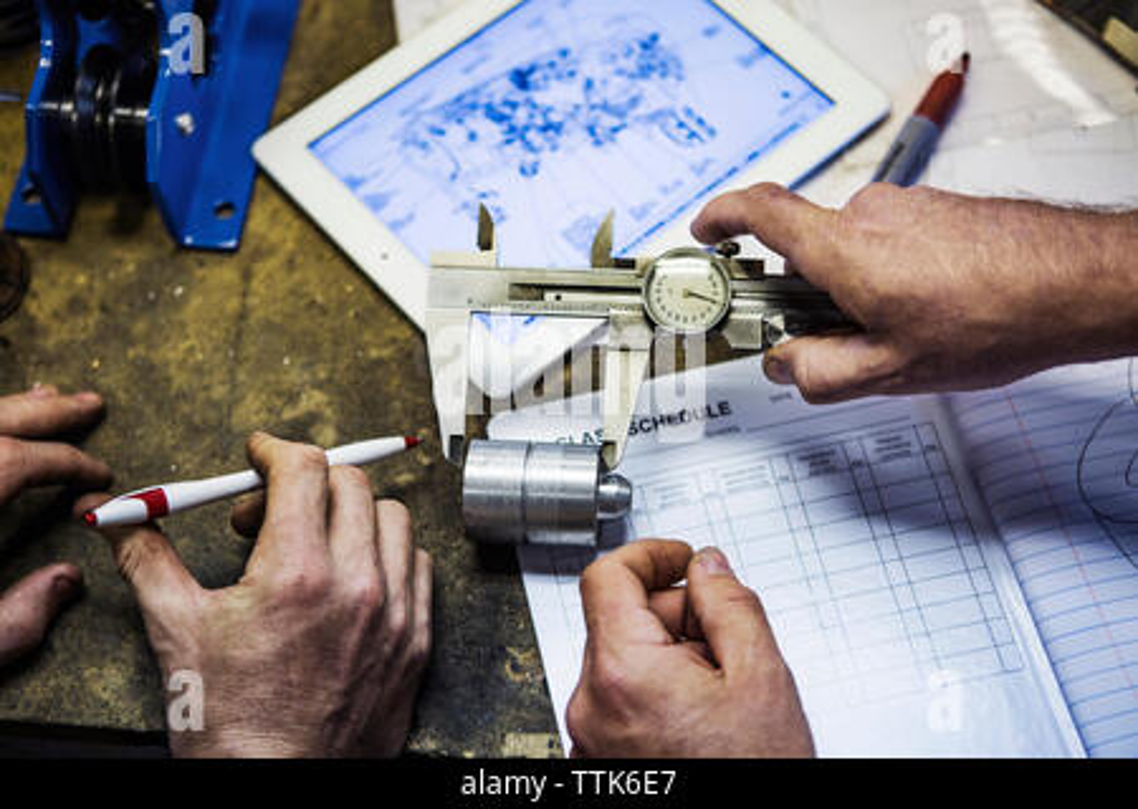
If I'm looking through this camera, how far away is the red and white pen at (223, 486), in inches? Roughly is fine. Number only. 18
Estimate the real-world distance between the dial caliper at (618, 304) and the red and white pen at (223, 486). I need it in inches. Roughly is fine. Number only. 7
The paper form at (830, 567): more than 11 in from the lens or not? Yes.
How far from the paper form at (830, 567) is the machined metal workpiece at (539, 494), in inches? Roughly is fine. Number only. 5
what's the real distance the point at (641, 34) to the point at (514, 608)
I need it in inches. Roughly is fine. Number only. 11
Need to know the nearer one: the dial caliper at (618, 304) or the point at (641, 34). dial caliper at (618, 304)
